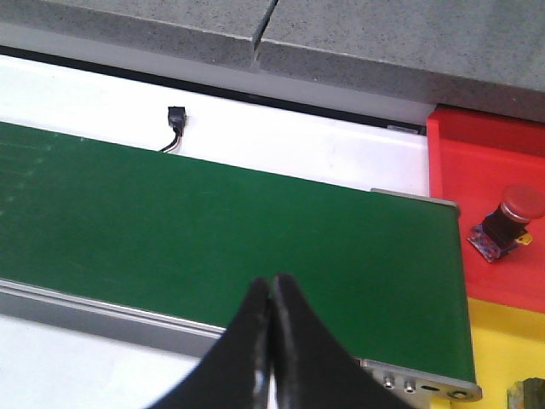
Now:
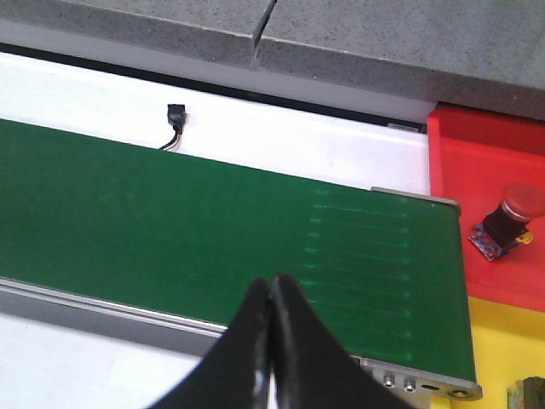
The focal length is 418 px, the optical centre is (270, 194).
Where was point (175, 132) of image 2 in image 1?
[176, 134]
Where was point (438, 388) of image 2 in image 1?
[438, 389]
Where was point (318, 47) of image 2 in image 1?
[318, 49]
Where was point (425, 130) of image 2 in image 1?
[424, 132]
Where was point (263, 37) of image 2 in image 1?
[263, 40]
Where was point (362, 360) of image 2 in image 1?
[362, 360]
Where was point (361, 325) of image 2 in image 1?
[361, 327]
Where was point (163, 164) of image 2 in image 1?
[164, 166]
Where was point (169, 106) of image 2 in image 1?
[170, 108]
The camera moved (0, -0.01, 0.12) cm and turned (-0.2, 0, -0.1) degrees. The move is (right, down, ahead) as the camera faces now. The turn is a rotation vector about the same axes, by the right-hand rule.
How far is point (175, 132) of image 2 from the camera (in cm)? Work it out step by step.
In image 1: (176, 134)
Lens distortion: small
Corrected for the turn = (176, 134) rotated by (0.2, 0, 0.1) degrees = (176, 132)
Parallax in x = 176 - 175 = 1 px, too small to triangulate
Estimated depth ≈ 49.2 cm
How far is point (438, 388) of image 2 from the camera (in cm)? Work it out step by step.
In image 1: (438, 389)
Lens distortion: small
Corrected for the turn = (438, 389) rotated by (0.2, 0, 0.1) degrees = (437, 388)
Parallax in x = 437 - 438 = -1 px, too small to triangulate
Estimated depth ≈ 28.0 cm
